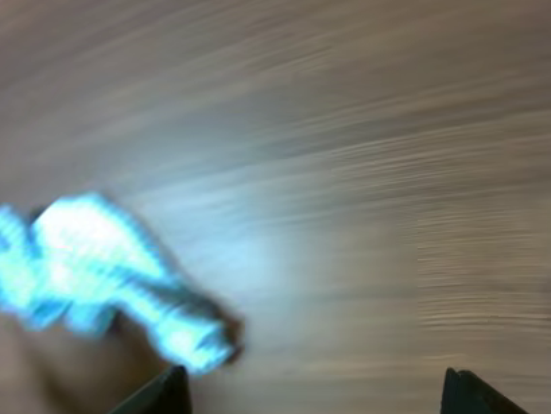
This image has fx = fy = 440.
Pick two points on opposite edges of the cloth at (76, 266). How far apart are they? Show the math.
Physical size ≈ 12.0 cm
Edges: (65, 324), (90, 194)
Apparent size = sqrt((90 - 65)^2 + (324 - 194)^2) = 132 px
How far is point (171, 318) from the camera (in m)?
0.310
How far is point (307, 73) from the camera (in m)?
0.298
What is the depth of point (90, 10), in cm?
38.0
